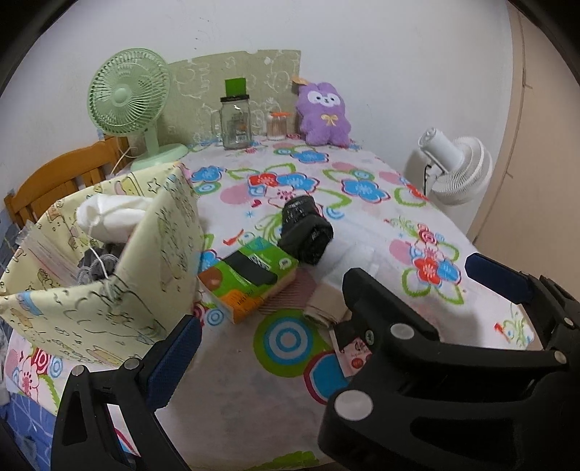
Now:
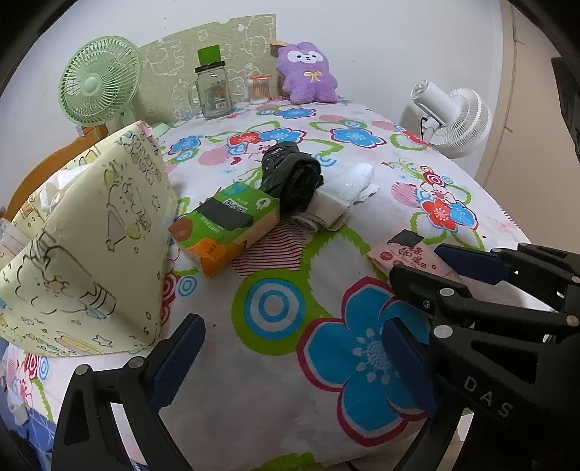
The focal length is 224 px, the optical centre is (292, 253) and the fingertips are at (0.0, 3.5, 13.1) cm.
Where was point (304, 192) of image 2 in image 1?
[317, 250]
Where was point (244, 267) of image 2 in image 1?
[264, 308]
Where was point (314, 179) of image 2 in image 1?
[326, 240]
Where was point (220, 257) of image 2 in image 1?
[250, 309]
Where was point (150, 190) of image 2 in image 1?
[187, 232]
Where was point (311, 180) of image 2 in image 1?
[323, 241]
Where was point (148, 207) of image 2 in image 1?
[186, 248]
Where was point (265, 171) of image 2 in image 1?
[285, 224]
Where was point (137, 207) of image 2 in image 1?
[179, 250]
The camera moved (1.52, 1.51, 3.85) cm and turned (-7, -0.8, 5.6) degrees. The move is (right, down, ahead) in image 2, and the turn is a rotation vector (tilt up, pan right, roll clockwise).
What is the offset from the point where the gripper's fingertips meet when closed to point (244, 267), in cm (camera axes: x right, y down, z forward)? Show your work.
In image 1: (264, 308)
Lens distortion: small
Without the rotation = (264, 308) rotated by (7, 0.8, -5.6) degrees = (272, 282)
Parallax in x = 272 - 244 = 28 px
Pixels from centre = 272 - 292 = -20 px
Depth = (focal length · move right - pixels from centre · move ahead) / parallax = (224 · 1.52 - (-20) · 3.85) / 28 = (340.48 - (-77)) / 28 = 417.48 / 28 = 14.9 cm
Right of the camera = (x - centre x) · depth / focal length = (244 - 292) · 14.9 / 224 = -3.2 cm
Down from the camera = (y - centre y) · depth / focal length = (267 - 253) · 14.9 / 224 = 0.9 cm
From the fingertips = (right, down, depth) - fingertips = (-3.2, 0.9, 14.9) - (0.0, 3.5, 13.1) = (-3.2, -2.6, 1.8) cm
Between the fingers? no
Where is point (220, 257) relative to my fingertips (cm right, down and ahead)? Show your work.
In image 1: (250, 309)
Lens distortion: small
Without the rotation = (250, 309) rotated by (7, 0.8, -5.6) degrees = (258, 284)
Parallax in x = 258 - 220 = 38 px
Pixels from centre = 258 - 292 = -34 px
Depth = (focal length · move right - pixels from centre · move ahead) / parallax = (224 · 1.52 - (-34) · 3.85) / 38 = (340.48 - (-130.9)) / 38 = 471.38 / 38 = 12.4 cm
Right of the camera = (x - centre x) · depth / focal length = (220 - 292) · 12.4 / 224 = -4.0 cm
Down from the camera = (y - centre y) · depth / focal length = (257 - 253) · 12.4 / 224 = 0.2 cm
From the fingertips = (right, down, depth) - fingertips = (-4.0, 0.2, 12.4) - (0.0, 3.5, 13.1) = (-4.0, -3.3, -0.7) cm
Between the fingers? no
